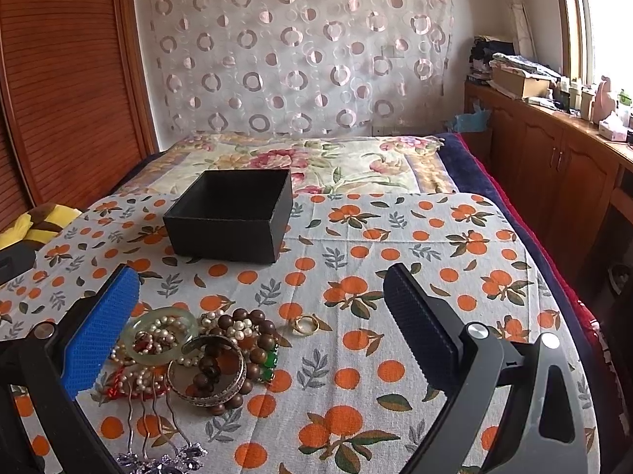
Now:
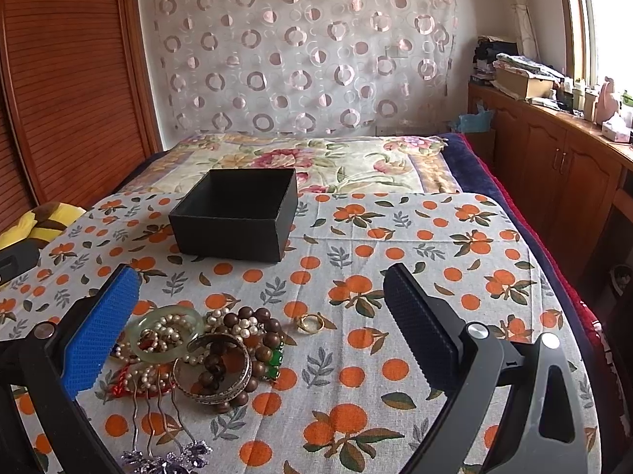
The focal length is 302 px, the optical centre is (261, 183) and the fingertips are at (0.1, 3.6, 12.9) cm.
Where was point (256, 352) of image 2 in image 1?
[250, 354]
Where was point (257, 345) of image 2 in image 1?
[252, 347]
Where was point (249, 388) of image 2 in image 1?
[244, 390]
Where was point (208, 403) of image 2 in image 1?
[203, 405]
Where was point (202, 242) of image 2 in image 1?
[197, 243]
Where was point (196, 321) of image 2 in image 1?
[190, 323]
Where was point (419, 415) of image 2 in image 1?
[416, 416]
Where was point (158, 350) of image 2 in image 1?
[153, 352]
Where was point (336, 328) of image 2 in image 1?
[331, 330]
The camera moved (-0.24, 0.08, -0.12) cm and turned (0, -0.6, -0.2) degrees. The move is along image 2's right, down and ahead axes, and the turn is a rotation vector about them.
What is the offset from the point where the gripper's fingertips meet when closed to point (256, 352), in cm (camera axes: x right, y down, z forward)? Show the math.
In image 1: (250, 354)
Lens distortion: too large to triangulate
Depth ≈ 20.7 cm
Right of the camera ≈ -0.4 cm
Down from the camera ≈ 13.1 cm
From the fingertips = (right, down, depth) − fingertips = (-0.4, 13.1, 20.7) − (0.1, 3.6, 12.9) = (-0.5, 9.5, 7.8) cm
Would the fingertips close on that exact spot? no
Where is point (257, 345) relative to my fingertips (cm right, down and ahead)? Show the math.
In image 1: (252, 347)
Lens distortion: too large to triangulate
Depth ≈ 22.0 cm
Right of the camera ≈ -0.3 cm
Down from the camera ≈ 13.2 cm
From the fingertips = (right, down, depth) − fingertips = (-0.3, 13.2, 22.0) − (0.1, 3.6, 12.9) = (-0.4, 9.6, 9.1) cm
Would the fingertips close on that exact spot? no
